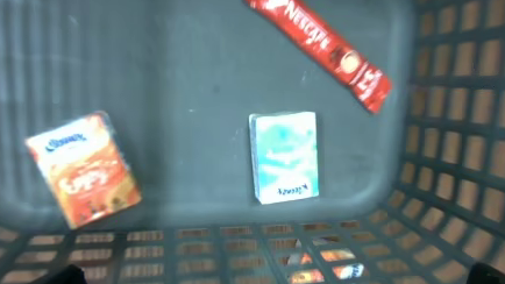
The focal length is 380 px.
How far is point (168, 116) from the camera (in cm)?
30.8
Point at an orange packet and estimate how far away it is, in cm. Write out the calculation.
Location: (75, 151)
Endpoints: (64, 125), (104, 217)
Span in the image = √((104 - 64)² + (217 - 125)²) = 100 px
Actual span ≈ 7.2 cm
Depth = focal length × actual span / span in the image = 380 × 7.2 / 100 = 27.4 cm
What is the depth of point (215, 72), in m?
0.312
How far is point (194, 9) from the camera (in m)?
0.299
